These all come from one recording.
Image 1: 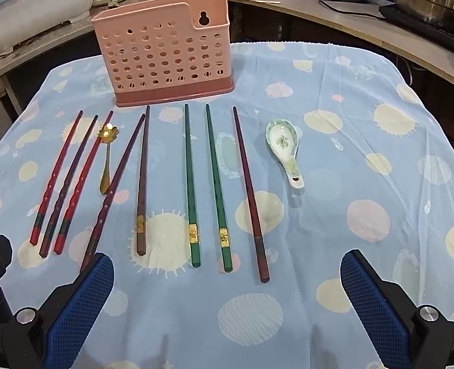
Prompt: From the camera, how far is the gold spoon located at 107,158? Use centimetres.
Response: ~32.7 centimeters.

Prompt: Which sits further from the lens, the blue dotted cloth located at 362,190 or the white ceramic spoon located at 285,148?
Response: The white ceramic spoon.

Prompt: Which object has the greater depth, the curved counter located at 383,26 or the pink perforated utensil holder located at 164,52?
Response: The curved counter.

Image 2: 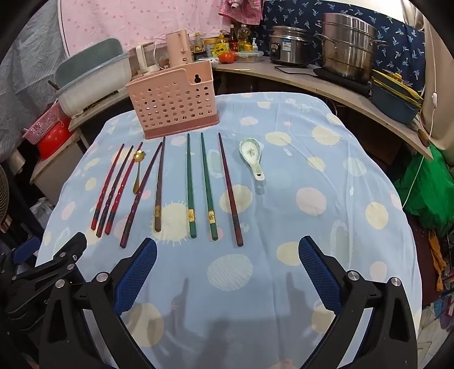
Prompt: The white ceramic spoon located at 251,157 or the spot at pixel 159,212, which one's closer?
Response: The spot at pixel 159,212.

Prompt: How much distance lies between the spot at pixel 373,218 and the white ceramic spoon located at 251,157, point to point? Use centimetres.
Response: ~22.3 centimeters.

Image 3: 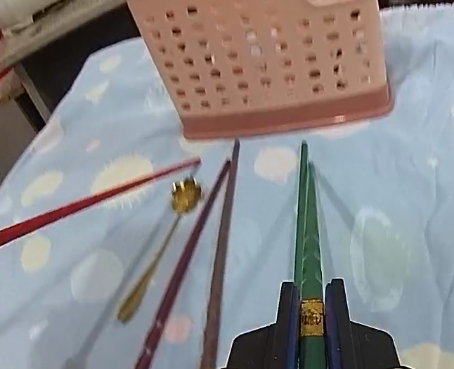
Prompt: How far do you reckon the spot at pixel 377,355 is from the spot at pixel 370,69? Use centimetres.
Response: ~26.9 centimeters.

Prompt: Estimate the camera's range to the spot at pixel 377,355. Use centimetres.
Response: ~8.2 centimeters.

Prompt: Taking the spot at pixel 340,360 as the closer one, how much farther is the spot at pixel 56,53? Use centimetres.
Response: ~64.3 centimeters.

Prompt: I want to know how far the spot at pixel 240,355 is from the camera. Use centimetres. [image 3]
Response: ~9.0 centimeters.

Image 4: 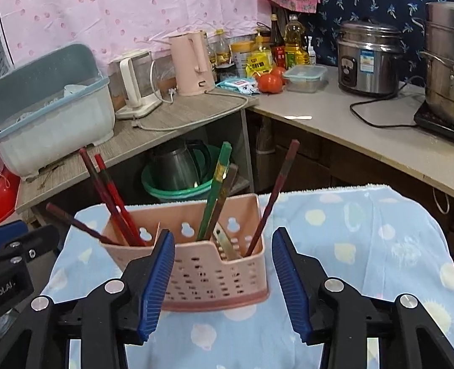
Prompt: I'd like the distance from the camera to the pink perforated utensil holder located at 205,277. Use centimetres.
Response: ~28.9 centimeters.

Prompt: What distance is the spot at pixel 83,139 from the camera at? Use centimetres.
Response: ~66.7 centimeters.

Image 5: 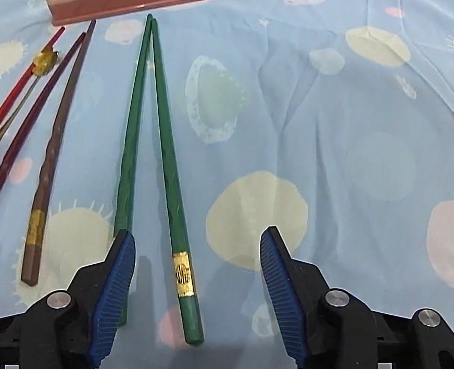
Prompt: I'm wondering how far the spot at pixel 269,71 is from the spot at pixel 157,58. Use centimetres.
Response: ~7.8 centimeters.

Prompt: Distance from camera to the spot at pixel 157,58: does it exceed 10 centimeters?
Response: Yes.

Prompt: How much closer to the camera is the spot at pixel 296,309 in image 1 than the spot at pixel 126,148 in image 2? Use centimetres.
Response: 16.9 centimeters.

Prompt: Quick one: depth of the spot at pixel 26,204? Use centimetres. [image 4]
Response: ~52.4 centimeters.

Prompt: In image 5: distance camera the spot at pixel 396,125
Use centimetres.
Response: ~16.6 centimeters.

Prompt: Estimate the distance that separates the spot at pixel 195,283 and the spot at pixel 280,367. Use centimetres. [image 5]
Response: ~5.0 centimeters.

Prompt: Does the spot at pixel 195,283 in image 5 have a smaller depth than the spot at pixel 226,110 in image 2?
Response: Yes.

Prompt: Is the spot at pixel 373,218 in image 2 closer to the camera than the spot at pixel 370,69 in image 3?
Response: Yes.

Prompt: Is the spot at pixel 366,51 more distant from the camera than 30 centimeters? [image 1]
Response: Yes.

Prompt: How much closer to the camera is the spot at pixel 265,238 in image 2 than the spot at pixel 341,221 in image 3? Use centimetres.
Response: 7.1 centimeters.

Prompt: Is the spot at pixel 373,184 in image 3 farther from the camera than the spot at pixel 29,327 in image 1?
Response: Yes.

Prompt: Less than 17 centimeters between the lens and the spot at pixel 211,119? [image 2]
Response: No.

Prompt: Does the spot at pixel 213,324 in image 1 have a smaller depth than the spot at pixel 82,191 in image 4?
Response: Yes.

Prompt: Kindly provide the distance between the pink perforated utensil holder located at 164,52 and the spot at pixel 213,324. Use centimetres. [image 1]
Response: ~33.1 centimeters.

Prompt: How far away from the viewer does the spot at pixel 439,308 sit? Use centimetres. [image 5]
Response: ~11.3 centimeters.

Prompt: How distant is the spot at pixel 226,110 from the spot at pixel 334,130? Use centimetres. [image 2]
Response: ~26.9 centimeters.

